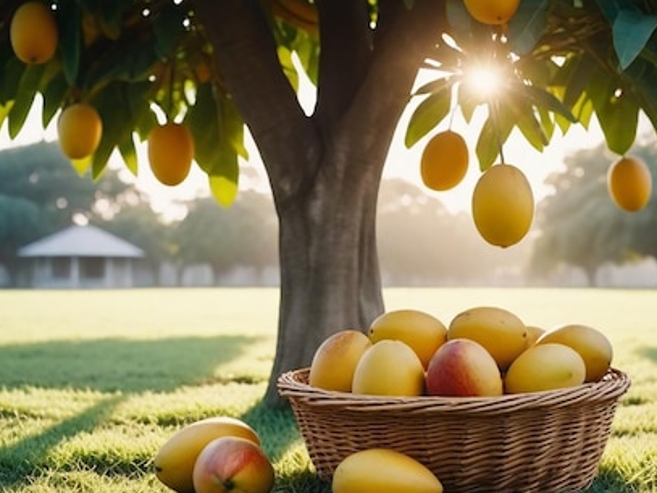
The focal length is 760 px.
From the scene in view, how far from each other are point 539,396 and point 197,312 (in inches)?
485

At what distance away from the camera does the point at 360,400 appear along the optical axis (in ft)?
6.48

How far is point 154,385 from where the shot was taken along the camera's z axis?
4.73 m

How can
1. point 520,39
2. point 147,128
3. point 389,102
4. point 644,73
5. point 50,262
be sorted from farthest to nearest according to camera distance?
point 50,262, point 147,128, point 389,102, point 644,73, point 520,39

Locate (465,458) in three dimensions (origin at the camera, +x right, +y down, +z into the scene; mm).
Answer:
(368, 568, 2018)

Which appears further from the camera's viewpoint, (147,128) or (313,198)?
(147,128)

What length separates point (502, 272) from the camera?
52435 mm

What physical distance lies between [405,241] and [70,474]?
45.1 m

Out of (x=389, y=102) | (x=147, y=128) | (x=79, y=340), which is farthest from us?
(x=79, y=340)

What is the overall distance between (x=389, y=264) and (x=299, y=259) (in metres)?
43.6

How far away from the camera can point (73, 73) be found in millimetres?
2929

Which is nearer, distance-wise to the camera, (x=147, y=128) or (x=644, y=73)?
(x=644, y=73)

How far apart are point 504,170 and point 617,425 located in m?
1.63

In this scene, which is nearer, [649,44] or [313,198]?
[649,44]

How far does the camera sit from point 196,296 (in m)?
23.1

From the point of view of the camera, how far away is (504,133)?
10.9ft

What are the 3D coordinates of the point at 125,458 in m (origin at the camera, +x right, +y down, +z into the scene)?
(-0.70, 0.73, 2.68)

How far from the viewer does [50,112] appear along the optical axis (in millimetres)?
3584

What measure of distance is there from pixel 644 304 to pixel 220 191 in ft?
44.6

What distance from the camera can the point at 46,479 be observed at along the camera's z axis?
8.05ft

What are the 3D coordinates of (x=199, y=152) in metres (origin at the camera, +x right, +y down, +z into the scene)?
(-0.67, -0.49, 4.07)

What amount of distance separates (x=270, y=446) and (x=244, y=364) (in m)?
2.99

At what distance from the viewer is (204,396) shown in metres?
4.16
